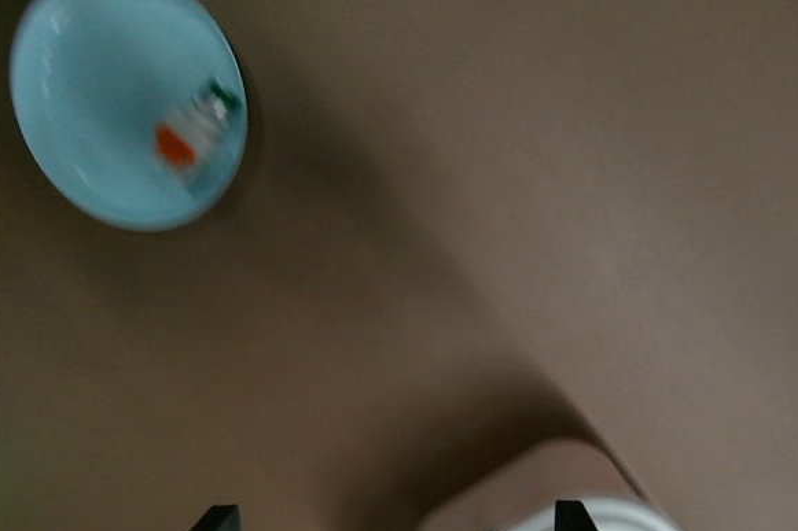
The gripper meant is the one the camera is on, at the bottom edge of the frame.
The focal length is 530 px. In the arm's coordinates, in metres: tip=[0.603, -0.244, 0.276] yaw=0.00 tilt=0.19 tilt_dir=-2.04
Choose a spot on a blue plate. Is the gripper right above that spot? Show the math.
Blue plate: at (110, 52)
Going straight down, the gripper lands at: (451, 299)
Gap right in the picture ≈ -0.264 m
Gap up in the picture ≈ 0.197 m
Picture right, in the arm's axes = (cos(yaw), sin(yaw)) = (cos(0.00), sin(0.00)) = (1.000, 0.000)
Picture up, in the arm's axes = (-sin(yaw), cos(yaw)) = (0.000, 1.000)
Move = gap right × picture right + gap up × picture up = -0.264 × (1.000, 0.000) + 0.197 × (0.000, 1.000) = (-0.264, 0.197) m
Target = tip + move = (0.603, -0.244) + (-0.264, 0.197) = (0.339, -0.047) m
Length of the move = √((-0.264)² + 0.197²) = 0.329 m
Lined up (within 0.02 m)? 0.329 ≥ 0.02, so no
